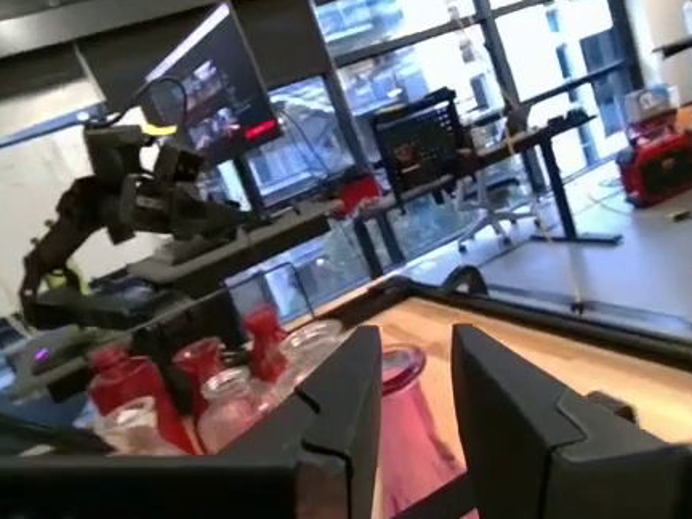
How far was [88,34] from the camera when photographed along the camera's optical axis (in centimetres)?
318.8

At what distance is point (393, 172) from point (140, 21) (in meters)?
2.020

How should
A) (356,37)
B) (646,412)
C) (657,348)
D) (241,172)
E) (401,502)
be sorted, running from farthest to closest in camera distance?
(356,37)
(241,172)
(657,348)
(646,412)
(401,502)

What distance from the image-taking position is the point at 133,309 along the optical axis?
0.702 meters

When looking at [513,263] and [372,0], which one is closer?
[513,263]

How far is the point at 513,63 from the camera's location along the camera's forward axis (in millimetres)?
4357

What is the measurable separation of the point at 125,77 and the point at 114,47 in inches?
7.51

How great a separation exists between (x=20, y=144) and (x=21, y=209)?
0.364 metres

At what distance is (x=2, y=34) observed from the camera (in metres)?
3.031

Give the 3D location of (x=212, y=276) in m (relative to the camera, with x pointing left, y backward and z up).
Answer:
(0.280, -1.108, -0.035)

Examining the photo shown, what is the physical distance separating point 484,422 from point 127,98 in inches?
143.92

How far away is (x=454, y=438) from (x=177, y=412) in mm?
244

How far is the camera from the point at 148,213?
22.97 inches

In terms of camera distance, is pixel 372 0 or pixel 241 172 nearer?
pixel 241 172

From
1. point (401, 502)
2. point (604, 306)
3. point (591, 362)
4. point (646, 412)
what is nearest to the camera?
point (401, 502)

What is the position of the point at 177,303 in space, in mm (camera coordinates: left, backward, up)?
(230, -719, -60)

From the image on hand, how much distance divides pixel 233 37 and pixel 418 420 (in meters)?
1.192

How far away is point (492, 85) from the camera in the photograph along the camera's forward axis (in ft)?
14.037

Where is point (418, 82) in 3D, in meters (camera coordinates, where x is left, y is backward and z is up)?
(-0.579, -4.071, 1.397)

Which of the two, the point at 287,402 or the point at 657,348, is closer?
the point at 287,402

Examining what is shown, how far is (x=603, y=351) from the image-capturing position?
0.479 metres

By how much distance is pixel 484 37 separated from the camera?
13.862ft

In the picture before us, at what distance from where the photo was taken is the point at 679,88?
14.076ft
